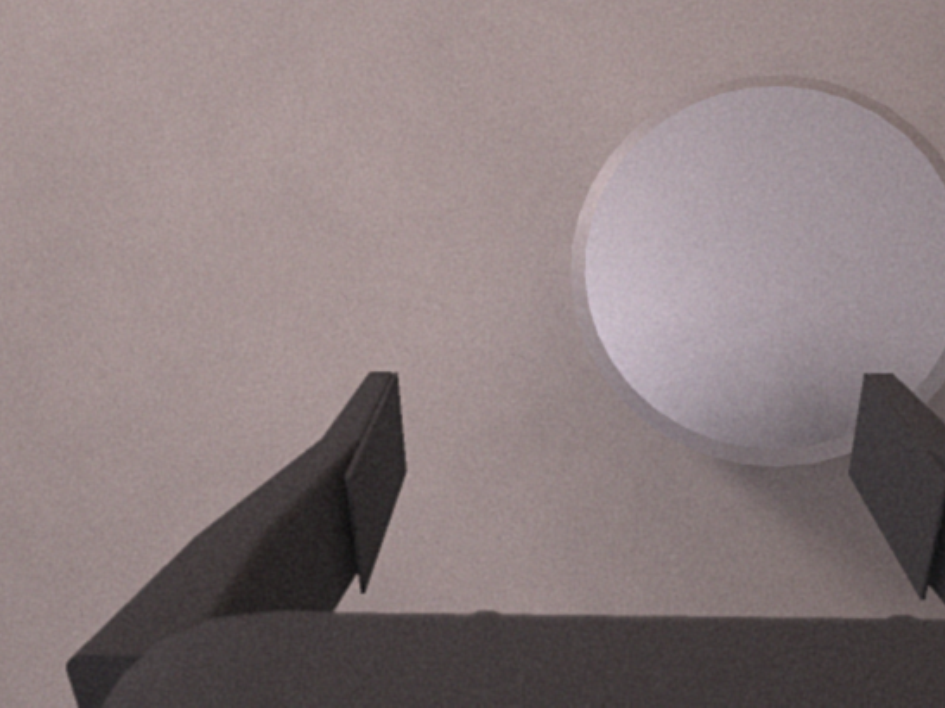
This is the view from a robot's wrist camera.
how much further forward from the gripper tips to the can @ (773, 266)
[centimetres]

3.4

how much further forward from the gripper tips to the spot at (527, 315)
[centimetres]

7.2

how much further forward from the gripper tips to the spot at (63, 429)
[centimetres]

8.2

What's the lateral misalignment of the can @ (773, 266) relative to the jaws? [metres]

right: 0.032

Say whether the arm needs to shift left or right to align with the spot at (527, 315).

left

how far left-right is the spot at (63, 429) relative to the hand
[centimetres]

left: 16.6

